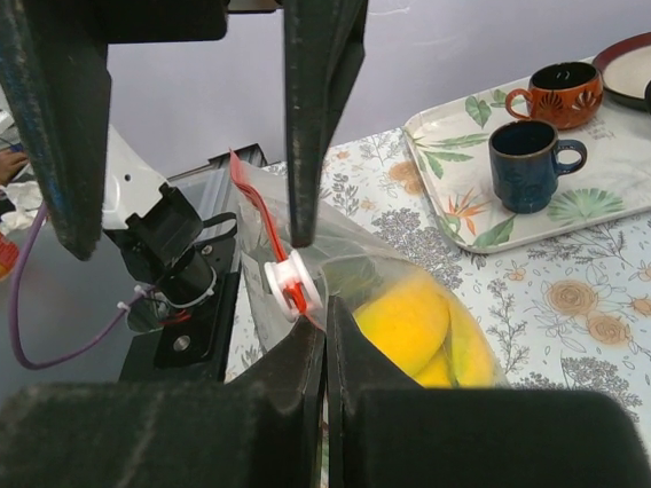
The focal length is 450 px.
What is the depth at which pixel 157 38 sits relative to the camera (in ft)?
0.486

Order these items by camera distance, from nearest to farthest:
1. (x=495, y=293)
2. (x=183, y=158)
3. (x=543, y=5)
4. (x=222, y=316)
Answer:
(x=495, y=293) → (x=222, y=316) → (x=543, y=5) → (x=183, y=158)

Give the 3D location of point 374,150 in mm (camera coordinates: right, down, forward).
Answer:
(72, -138, 665)

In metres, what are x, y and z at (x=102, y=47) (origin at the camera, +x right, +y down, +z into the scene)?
(-0.066, -0.058, 0.133)

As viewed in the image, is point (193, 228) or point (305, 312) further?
point (193, 228)

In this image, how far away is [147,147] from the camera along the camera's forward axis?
0.781 metres

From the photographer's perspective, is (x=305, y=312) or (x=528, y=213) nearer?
(x=305, y=312)

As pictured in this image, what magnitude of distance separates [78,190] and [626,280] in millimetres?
430

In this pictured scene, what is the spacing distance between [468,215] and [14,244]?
0.744 metres

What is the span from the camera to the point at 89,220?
0.113m

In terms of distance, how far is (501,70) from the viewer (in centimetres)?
69.2

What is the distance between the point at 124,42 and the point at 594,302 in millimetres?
396

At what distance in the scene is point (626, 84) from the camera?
1.841ft

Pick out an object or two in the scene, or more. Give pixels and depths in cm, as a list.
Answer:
- dark blue cup [528, 163]: 41.8 cm
- white slider [283, 281]: 13.5 cm
- leaf-printed tray [635, 163]: 47.2 cm
- orange cup [559, 93]: 50.6 cm

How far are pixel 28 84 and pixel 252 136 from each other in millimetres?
693

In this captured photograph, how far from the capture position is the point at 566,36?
655 millimetres

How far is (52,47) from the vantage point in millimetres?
102

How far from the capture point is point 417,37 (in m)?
0.664
